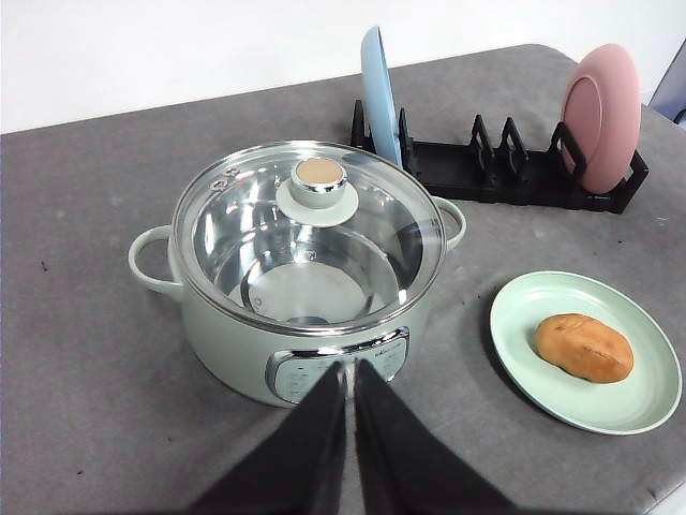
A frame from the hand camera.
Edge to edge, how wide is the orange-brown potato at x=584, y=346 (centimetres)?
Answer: ~6.2 centimetres.
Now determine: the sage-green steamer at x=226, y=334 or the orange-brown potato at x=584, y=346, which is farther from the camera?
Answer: The orange-brown potato.
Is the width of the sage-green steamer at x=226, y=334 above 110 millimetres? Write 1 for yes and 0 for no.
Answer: 1
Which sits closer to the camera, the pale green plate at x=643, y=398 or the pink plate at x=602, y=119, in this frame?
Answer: The pale green plate.
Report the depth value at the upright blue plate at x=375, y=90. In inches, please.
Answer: ~22.5 inches.
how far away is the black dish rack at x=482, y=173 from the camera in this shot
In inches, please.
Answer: ~28.0 inches.
